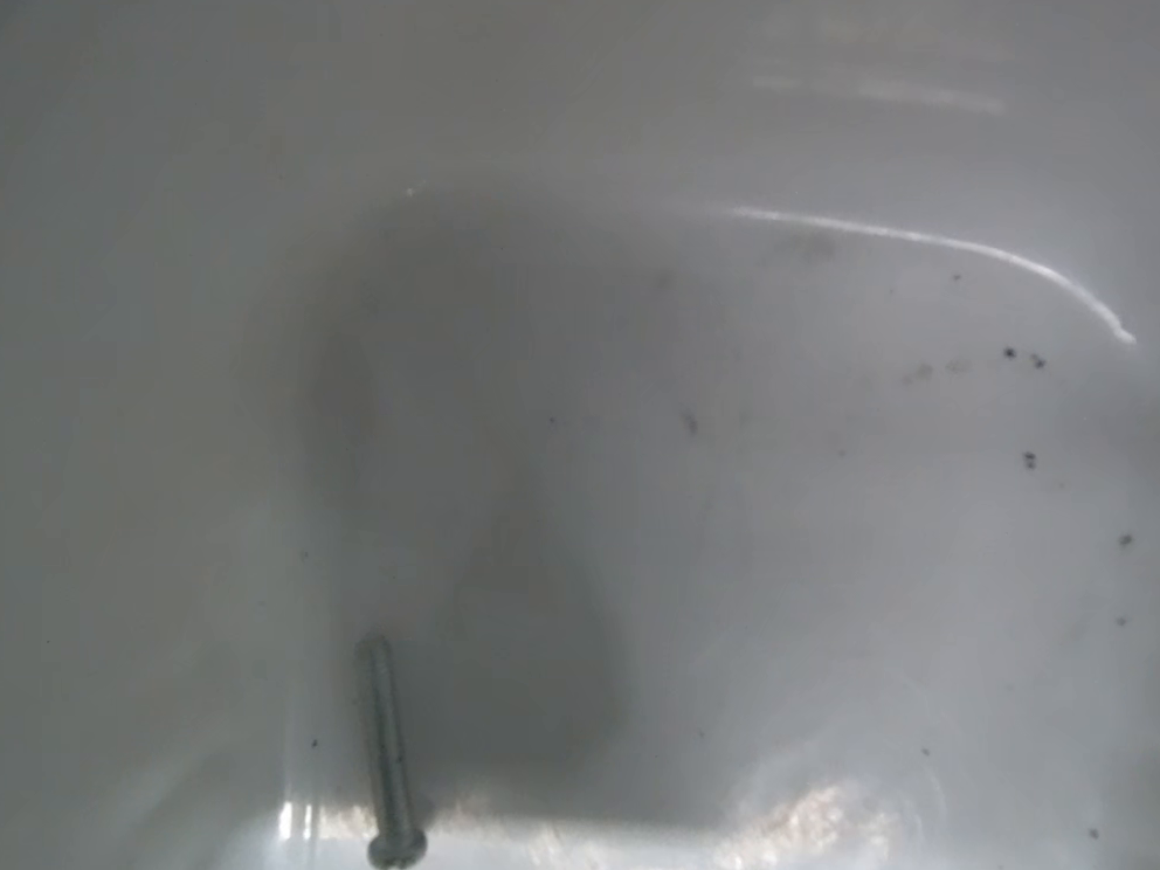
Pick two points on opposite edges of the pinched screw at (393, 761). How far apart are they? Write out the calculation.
True size ≈ 3.5 cm
Edges: (388, 647), (398, 869)
Size in the image = √((398 − 388)² + (869 − 647)²) = 222 px
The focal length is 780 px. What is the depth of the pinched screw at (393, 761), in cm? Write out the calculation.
Depth = focal length × true size / size in the image = 780 × 3.5 / 222 = 12.3 cm
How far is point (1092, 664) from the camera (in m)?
0.120
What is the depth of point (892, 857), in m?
0.125
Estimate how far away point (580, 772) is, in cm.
12.6
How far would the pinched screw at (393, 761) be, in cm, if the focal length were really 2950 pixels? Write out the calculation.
Depth = focal length × true size / size in the image = 2950 × 3.5 / 222 = 46.5 cm
